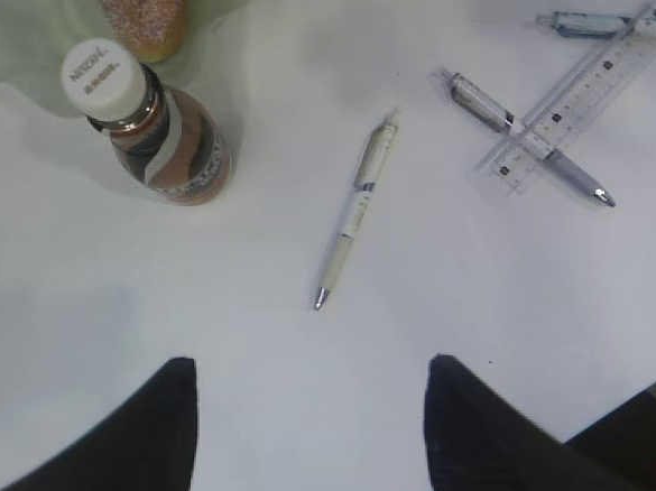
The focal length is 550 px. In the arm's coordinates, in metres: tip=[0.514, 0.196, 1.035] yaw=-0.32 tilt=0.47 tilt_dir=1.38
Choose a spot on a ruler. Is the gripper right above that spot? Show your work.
Ruler: at (593, 84)
Spot straight below the gripper: (330, 332)
Error right in the picture ≈ 0.176 m
Error up in the picture ≈ 0.166 m
Picture right, in the arm's axes = (cos(yaw), sin(yaw)) = (cos(-0.32), sin(-0.32)) = (0.949, -0.315)
Picture up, in the arm's axes = (-sin(yaw), cos(yaw)) = (0.315, 0.949)
Move = error right × picture right + error up × picture up = 0.176 × (0.949, -0.315) + 0.166 × (0.315, 0.949) = (0.219, 0.102) m
Target = tip + move = (0.514, 0.196) + (0.219, 0.102) = (0.733, 0.298) m
Length of the move = √(0.219² + 0.102²) = 0.242 m
Lined up (within 0.02 m)? 0.242 ≥ 0.02, so no
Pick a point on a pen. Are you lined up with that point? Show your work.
Pen: at (384, 135)
Spot straight below the gripper: (330, 332)
Error right in the picture ≈ 0.037 m
Error up in the picture ≈ 0.134 m
Picture right, in the arm's axes = (cos(yaw), sin(yaw)) = (cos(-0.32), sin(-0.32)) = (0.949, -0.315)
Picture up, in the arm's axes = (-sin(yaw), cos(yaw)) = (0.315, 0.949)
Move = error right × picture right + error up × picture up = 0.037 × (0.949, -0.315) + 0.134 × (0.315, 0.949) = (0.077, 0.116) m
Target = tip + move = (0.514, 0.196) + (0.077, 0.116) = (0.591, 0.312) m
Length of the move = √(0.077² + 0.116²) = 0.139 m
Lined up (within 0.02 m)? 0.139 ≥ 0.02, so no
